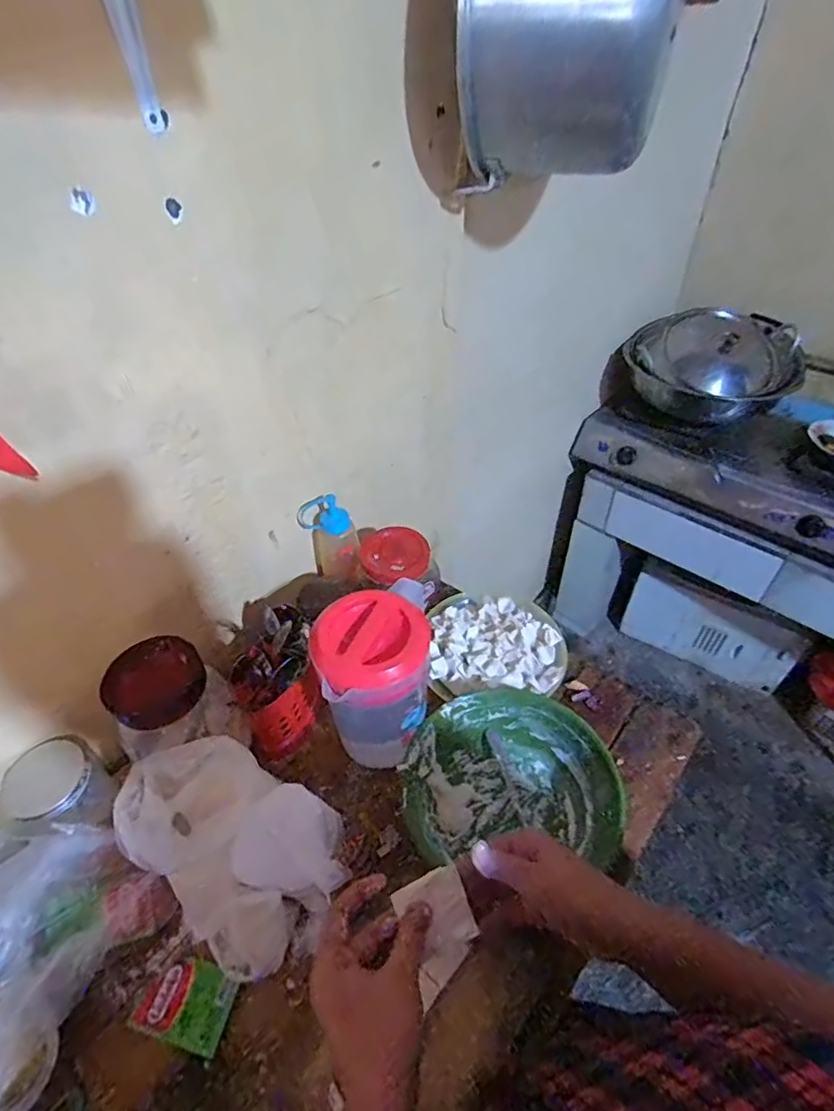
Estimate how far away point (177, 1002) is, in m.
0.538
